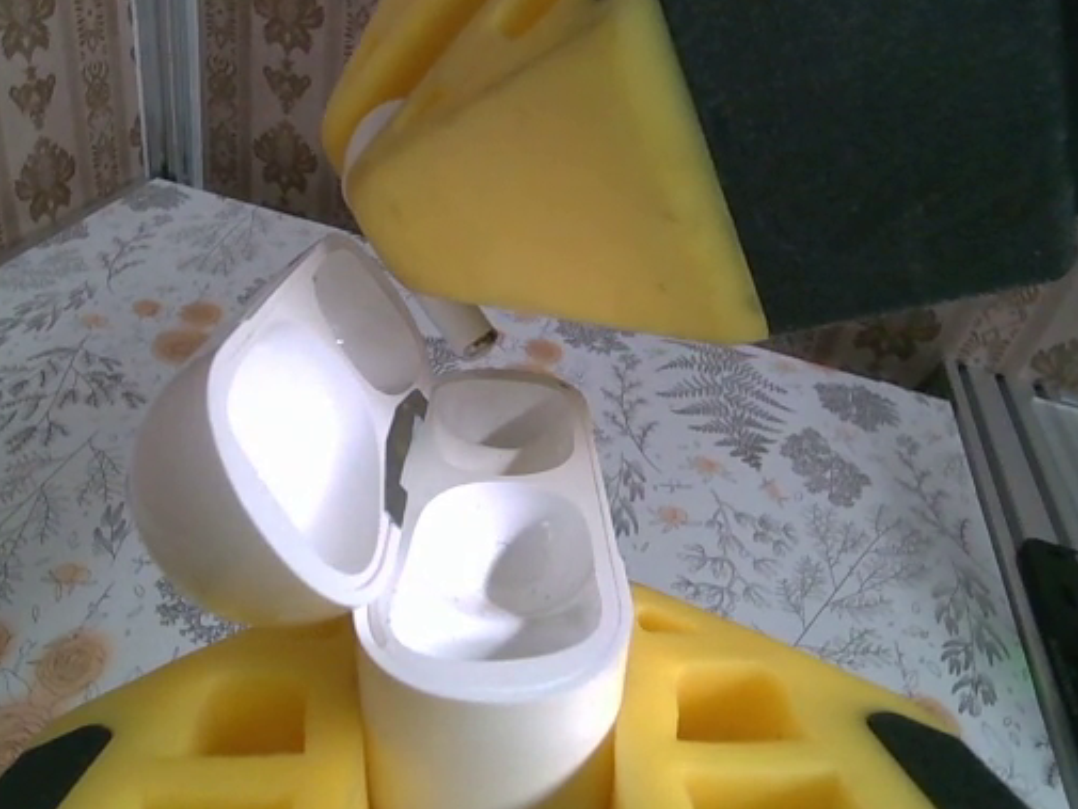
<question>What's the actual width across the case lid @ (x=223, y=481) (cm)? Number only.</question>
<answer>2.2</answer>
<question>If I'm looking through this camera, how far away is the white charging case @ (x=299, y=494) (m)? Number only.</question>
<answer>0.062</answer>
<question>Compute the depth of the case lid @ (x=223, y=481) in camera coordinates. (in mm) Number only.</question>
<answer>53</answer>
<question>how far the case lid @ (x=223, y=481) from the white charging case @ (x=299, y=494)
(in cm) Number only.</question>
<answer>1.0</answer>
